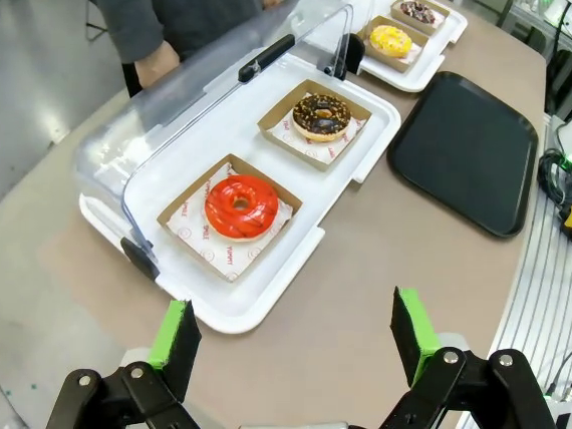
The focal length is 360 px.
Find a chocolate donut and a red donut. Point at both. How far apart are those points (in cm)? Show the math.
Chocolate donut: at (321, 117), depth: about 56.4 cm
Red donut: at (241, 205), depth: about 47.1 cm
Offset in the image plane: about 18.0 cm
Depth offset = 56.4 - 47.1 = 9.3 cm
Total distance = sqrt(offset in the image plane^2 + depth offset^2) = sqrt(18.0^2 + 9.3^2) = 20.3 cm
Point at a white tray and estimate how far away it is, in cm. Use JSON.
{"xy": [235, 308], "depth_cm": 41.8}
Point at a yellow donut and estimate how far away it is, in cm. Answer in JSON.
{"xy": [388, 40], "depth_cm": 69.4}
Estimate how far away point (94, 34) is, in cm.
213.7
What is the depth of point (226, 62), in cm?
38.6
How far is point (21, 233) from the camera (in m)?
1.32
